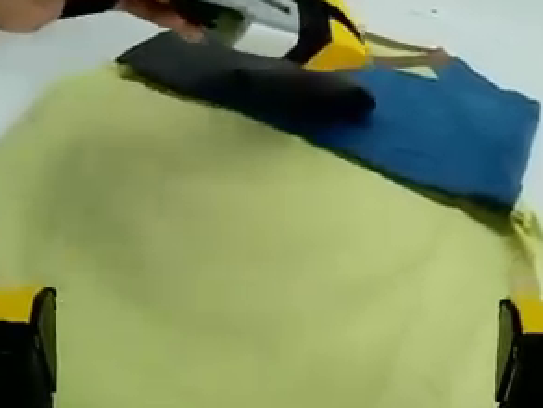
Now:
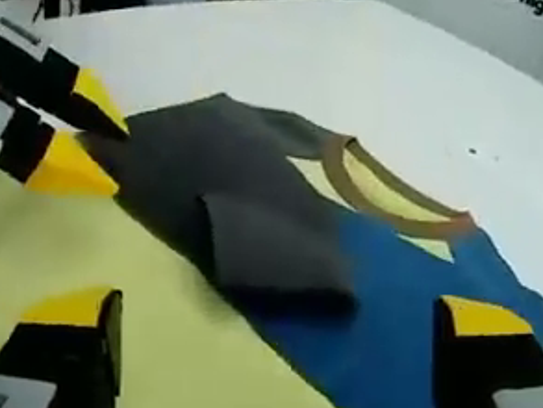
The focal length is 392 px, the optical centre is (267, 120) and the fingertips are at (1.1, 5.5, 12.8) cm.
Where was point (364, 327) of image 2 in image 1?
[384, 123]
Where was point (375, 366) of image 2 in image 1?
[404, 145]
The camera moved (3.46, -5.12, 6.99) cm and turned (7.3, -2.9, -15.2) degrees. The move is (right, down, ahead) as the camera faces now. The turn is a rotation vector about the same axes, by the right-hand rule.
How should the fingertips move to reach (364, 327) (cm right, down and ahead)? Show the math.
Match in image 1: (384, 123)
Lens distortion: too large to triangulate
Estimated depth: about 17.9 cm
Right of the camera: about 5.0 cm
Down from the camera: about 10.7 cm
From the fingertips = (right, down, depth) - fingertips = (5.0, 10.7, 17.9) - (1.1, 5.5, 12.8) = (3.9, 5.2, 5.1) cm
If I closed now, would that point be between the fingertips? no
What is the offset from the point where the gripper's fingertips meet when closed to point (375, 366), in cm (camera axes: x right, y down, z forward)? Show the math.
Match in image 1: (404, 145)
Lens distortion: too large to triangulate
Estimated depth: about 15.9 cm
Right of the camera: about 5.2 cm
Down from the camera: about 12.0 cm
From the fingertips = (right, down, depth) - fingertips = (5.2, 12.0, 15.9) - (1.1, 5.5, 12.8) = (4.1, 6.5, 3.1) cm
If I closed now, would that point be between the fingertips? no
